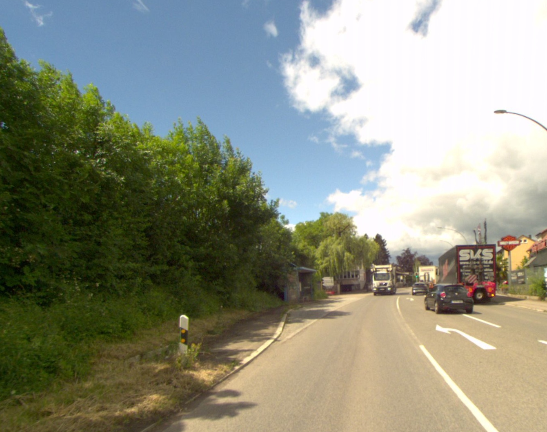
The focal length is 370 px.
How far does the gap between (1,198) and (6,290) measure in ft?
5.55

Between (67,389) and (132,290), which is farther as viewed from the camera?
(132,290)

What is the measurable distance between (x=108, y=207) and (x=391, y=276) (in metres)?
37.9

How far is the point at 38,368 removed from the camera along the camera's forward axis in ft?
18.3

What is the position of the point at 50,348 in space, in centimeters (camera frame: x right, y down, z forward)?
(-329, 206, 630)

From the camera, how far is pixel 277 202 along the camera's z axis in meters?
19.0

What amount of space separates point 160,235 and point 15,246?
5169mm

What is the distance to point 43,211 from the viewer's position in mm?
8339

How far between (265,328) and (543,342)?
31.0 ft

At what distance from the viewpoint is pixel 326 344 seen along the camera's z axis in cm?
983

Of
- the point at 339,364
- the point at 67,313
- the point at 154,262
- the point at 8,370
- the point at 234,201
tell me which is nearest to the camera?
the point at 8,370

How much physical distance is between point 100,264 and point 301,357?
5.33 metres

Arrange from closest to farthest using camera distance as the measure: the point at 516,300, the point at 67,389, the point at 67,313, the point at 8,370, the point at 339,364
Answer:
the point at 8,370 < the point at 67,389 < the point at 339,364 < the point at 67,313 < the point at 516,300

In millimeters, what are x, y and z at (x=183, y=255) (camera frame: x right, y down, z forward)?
(-3146, 1551, 14830)

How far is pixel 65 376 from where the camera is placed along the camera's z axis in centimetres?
589

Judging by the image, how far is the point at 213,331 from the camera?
42.3 feet

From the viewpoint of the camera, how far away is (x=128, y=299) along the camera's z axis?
10.9 metres

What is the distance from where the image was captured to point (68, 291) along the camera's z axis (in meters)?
9.42

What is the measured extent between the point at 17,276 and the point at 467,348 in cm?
943

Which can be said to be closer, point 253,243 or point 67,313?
point 67,313

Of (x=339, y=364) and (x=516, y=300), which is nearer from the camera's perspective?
(x=339, y=364)

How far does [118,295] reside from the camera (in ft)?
35.2

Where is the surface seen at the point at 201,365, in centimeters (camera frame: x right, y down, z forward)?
(-146, 312, 787)
